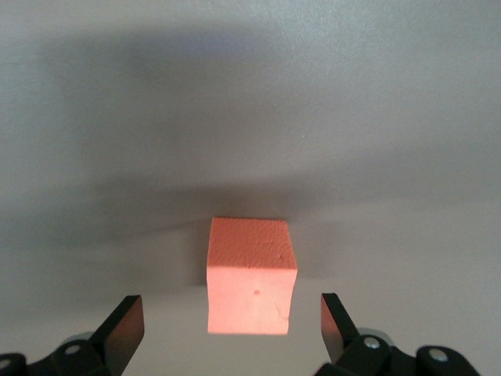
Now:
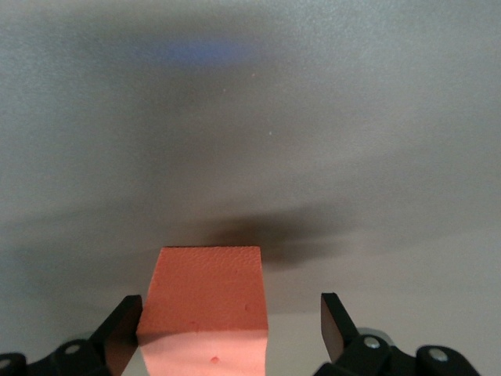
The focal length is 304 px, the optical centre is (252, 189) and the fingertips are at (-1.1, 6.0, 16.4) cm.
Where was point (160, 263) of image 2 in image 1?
[213, 227]
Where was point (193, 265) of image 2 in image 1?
[239, 230]
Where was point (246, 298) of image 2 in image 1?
[280, 251]
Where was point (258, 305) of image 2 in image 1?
[289, 256]
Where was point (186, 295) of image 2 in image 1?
[239, 246]
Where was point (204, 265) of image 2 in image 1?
[247, 230]
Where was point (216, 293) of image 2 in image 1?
[259, 246]
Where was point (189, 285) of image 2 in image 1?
[239, 240]
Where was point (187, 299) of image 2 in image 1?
[240, 249]
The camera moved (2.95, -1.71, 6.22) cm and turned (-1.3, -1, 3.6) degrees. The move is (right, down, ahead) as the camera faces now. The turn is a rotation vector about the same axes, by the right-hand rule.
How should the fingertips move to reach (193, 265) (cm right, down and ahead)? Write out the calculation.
Match in image 1: (239, 230)
Lens distortion: small
With the camera's turn undone = (239, 230) rotated by (1.3, 1, -3.6) degrees = (247, 224)
Disparity in x = 247 - 193 = 54 px
Pixels from centre = 247 - 252 = -5 px
Depth = (focal length · move right - pixels from centre · move ahead) / disparity = (304 · 2.95 - (-5) · 6.22) / 54 = (896.8 - (-31.1)) / 54 = 927.9 / 54 = 17.2 cm
Right of the camera = (x - centre x) · depth / focal length = (193 - 252) · 17.2 / 304 = -3.3 cm
Down from the camera = (y - centre y) · depth / focal length = (265 - 189) · 17.2 / 304 = 4.3 cm
Offset = (right, down, depth) - fingertips = (-3.3, 4.3, 17.2) - (-1.1, 6.0, 16.4) = (-2.2, -1.7, 0.8) cm
Between the fingers? maybe
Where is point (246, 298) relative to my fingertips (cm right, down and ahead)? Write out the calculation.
Match in image 1: (280, 251)
Lens distortion: small
With the camera's turn undone = (280, 251) rotated by (1.3, 1, -3.6) degrees = (289, 242)
Disparity in y = 242 - 298 = -56 px
Pixels from centre = 242 - 189 = 53 px
Depth = (focal length · move down - pixels from centre · move ahead) / disparity = (304 · (-1.71) - 53 · 6.22) / (-56) = (-519.84 - 329.66) / (-56) = -849.5 / (-56) = 15.2 cm
Right of the camera = (x - centre x) · depth / focal length = (246 - 252) · 15.2 / 304 = -0.3 cm
Down from the camera = (y - centre y) · depth / focal length = (298 - 189) · 15.2 / 304 = 5.5 cm
Offset = (right, down, depth) - fingertips = (-0.3, 5.5, 15.2) - (-1.1, 6.0, 16.4) = (0.8, -0.5, -1.2) cm
Between the fingers? yes
